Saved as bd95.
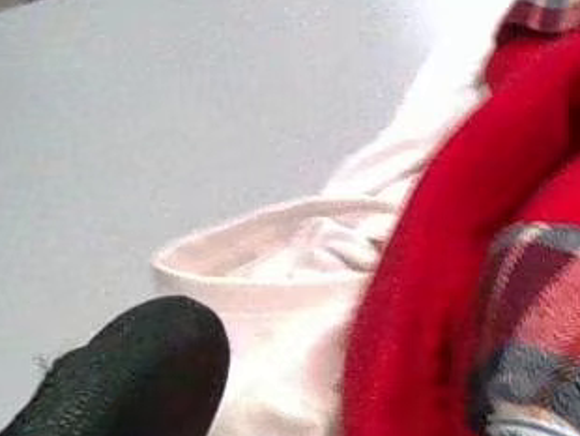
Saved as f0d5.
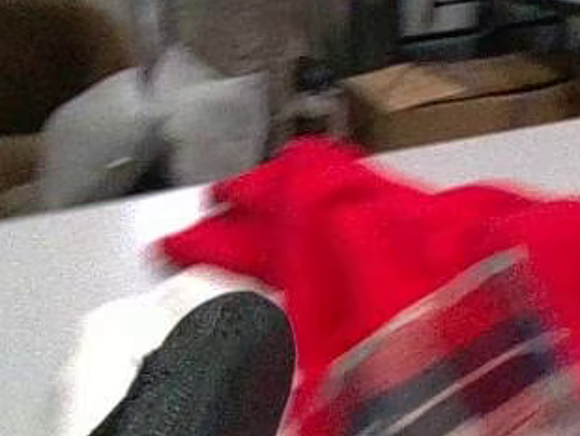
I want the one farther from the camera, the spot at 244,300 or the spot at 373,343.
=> the spot at 373,343
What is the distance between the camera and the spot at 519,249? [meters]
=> 0.238 m
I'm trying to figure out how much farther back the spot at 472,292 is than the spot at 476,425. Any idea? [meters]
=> 0.036 m
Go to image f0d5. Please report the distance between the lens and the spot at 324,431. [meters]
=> 0.235 m
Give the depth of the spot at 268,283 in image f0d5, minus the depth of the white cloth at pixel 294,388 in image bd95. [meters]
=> 0.215 m
